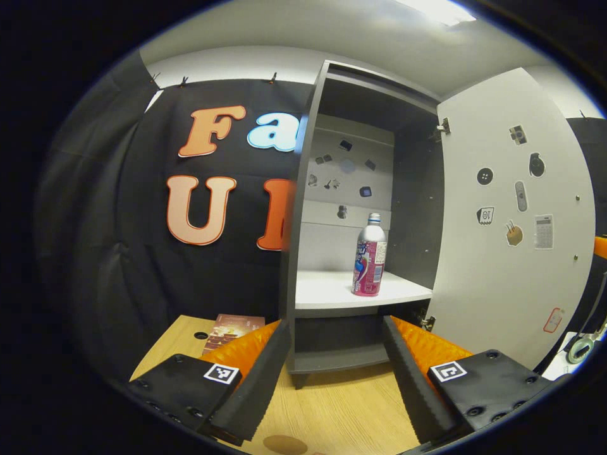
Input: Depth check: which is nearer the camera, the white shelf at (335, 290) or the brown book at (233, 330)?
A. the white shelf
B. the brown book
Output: A
